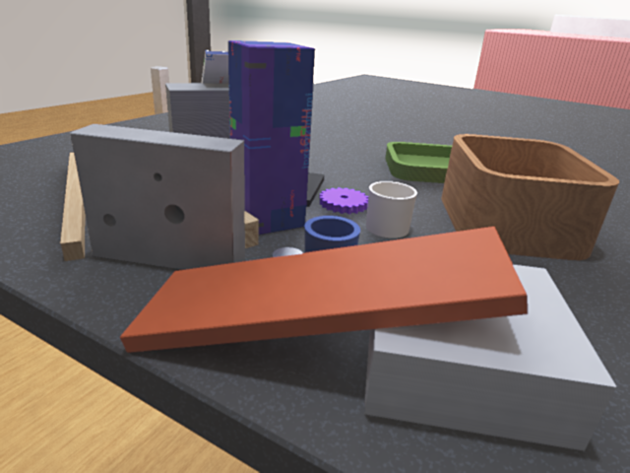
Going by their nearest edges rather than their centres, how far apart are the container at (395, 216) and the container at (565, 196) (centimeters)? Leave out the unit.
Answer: 4.0
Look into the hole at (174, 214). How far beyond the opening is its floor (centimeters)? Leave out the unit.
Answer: 1.5
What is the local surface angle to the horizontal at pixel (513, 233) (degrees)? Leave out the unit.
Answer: 90
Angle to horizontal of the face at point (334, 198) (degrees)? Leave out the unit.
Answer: 1
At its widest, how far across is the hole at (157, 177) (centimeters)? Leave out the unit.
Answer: 0.6
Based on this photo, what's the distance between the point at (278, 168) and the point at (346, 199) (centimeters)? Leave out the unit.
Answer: 9.8
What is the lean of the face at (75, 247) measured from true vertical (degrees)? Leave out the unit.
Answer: 0
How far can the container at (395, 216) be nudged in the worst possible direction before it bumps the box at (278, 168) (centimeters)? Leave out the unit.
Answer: 5.1
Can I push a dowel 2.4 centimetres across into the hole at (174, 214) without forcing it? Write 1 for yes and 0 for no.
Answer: 0
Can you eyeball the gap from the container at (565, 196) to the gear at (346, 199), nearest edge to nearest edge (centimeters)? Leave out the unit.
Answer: 7.4
